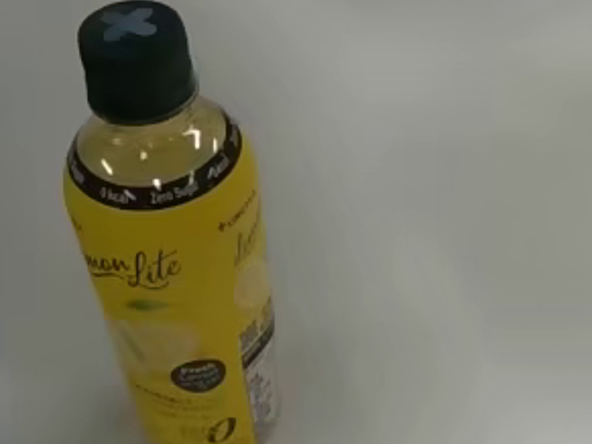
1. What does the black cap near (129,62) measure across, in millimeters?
The estimated width of the black cap near (129,62) is 28 mm.
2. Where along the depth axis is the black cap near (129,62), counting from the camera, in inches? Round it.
In this image, the depth of the black cap near (129,62) is roughly 8 in.
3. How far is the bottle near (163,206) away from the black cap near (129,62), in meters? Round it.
distance from the bottle near (163,206) to the black cap near (129,62) is roughly 0.04 m
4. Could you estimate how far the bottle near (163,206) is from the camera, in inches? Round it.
Looking through the camera, the bottle near (163,206) is about 9 in away.
